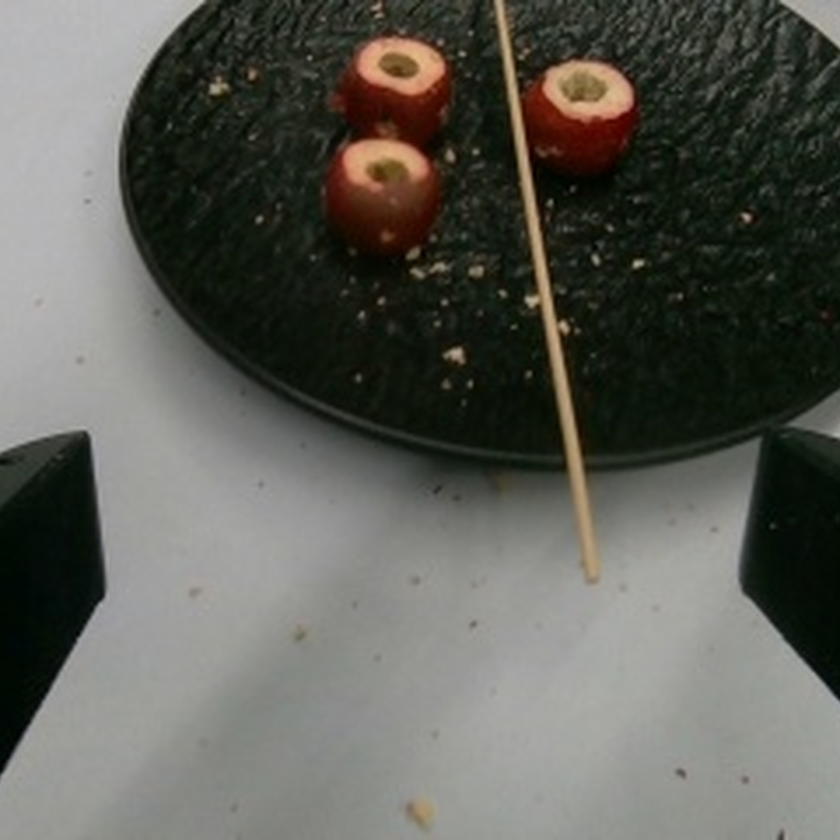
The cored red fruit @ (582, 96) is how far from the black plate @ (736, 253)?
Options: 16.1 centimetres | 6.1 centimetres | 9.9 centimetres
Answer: 6.1 centimetres
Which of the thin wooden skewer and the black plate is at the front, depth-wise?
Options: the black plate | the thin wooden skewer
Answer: the black plate
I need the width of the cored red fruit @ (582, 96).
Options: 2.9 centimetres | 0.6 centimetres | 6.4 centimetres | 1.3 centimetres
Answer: 2.9 centimetres
